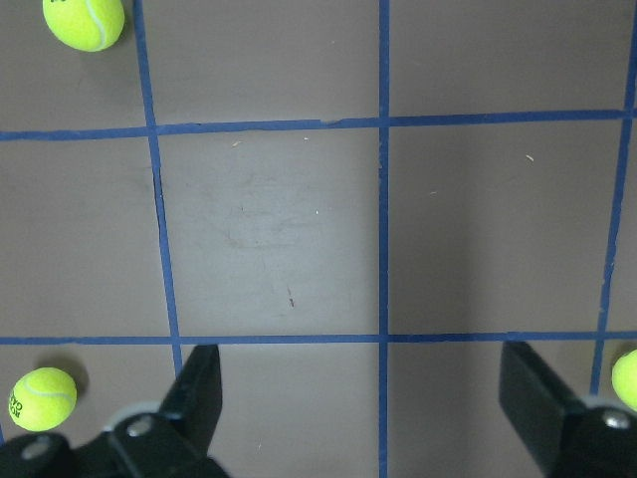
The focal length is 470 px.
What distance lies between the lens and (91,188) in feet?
1.637

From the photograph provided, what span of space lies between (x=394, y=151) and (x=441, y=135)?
4.9 centimetres

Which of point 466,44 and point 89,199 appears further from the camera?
point 89,199

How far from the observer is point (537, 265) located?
19.61 inches

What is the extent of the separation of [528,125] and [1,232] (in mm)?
575

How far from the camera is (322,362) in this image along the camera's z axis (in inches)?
21.13

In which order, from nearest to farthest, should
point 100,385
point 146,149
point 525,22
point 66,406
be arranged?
point 525,22, point 146,149, point 66,406, point 100,385

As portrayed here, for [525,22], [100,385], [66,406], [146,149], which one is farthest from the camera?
[100,385]

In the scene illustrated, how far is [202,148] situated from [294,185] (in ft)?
0.335

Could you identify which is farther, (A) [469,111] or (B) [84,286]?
(B) [84,286]

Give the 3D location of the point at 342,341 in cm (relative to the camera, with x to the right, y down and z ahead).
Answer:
(1.8, 11.8, 52.9)

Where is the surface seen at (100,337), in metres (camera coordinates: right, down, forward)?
(-0.264, 0.116, 0.542)

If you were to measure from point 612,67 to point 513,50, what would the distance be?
9.8 centimetres

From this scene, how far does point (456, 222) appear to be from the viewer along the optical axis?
49.1 cm

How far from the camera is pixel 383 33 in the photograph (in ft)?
1.473

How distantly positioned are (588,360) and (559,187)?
203 millimetres

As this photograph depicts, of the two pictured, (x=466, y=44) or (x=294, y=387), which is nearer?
(x=466, y=44)

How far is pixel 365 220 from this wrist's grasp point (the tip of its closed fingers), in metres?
0.341

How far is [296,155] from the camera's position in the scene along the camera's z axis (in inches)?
18.94

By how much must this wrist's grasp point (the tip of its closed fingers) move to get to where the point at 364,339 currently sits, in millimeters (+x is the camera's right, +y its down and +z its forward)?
(32, 77, 368)

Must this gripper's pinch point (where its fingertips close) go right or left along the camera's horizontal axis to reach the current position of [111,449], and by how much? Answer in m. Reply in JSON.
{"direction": "left", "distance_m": 0.054}

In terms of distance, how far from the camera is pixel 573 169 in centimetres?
47.2

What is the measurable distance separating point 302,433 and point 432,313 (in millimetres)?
216

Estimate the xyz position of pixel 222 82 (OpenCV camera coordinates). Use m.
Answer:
(-0.105, -0.155, 0.467)

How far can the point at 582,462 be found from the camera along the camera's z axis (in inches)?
3.13

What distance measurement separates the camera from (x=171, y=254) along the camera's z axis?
51.3cm

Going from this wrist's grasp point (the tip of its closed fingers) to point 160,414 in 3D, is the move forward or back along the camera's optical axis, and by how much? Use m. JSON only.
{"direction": "back", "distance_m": 0.052}
